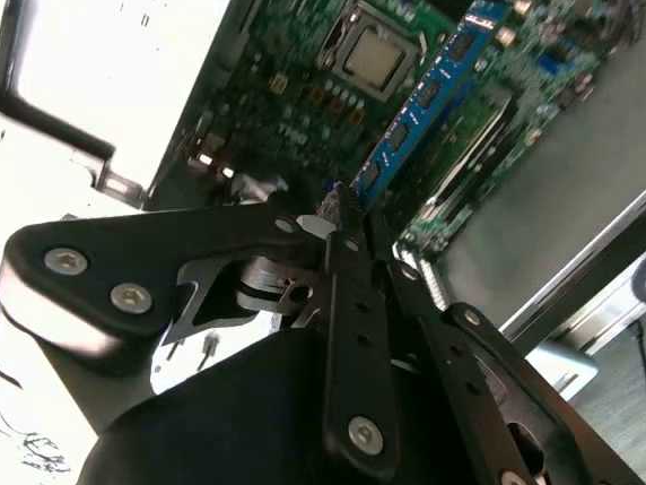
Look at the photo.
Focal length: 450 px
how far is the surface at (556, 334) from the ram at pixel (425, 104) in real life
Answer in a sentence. I get 463 millimetres.
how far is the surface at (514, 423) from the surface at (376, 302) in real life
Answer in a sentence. I get 42 millimetres.
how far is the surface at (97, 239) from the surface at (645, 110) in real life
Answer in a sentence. I get 342 millimetres.
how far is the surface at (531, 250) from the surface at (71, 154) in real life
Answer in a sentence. I get 305 millimetres.
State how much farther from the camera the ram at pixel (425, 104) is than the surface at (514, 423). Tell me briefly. Around 54 millimetres, I think.
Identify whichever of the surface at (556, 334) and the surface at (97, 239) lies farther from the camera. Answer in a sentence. I'd go with the surface at (556, 334).
